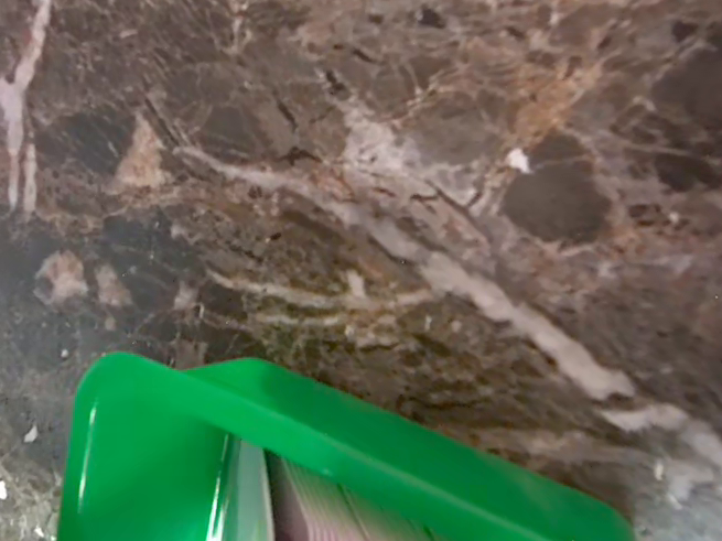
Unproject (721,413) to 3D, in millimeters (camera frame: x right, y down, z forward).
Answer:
(54, 20, 125)

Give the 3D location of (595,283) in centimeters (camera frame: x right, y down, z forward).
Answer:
(3.7, 0.1, 12.8)

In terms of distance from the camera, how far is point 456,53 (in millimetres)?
130

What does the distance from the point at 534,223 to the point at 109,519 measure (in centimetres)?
8.9

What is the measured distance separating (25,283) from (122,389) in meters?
0.071

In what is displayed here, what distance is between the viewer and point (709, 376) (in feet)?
0.409

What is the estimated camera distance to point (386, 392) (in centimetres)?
14.4

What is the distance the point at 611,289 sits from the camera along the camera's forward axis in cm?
12.7

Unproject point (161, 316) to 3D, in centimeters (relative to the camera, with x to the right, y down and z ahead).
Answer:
(-4.5, 0.9, 16.0)

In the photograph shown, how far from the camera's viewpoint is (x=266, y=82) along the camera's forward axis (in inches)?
5.62

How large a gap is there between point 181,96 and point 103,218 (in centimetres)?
3.3

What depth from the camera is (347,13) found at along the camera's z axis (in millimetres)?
135

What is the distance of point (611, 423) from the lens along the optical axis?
0.131 meters

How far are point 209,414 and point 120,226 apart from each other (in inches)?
2.57

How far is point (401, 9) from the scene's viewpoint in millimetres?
132

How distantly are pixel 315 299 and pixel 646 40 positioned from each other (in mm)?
71

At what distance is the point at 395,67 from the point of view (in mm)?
134

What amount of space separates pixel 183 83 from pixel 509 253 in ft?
0.239
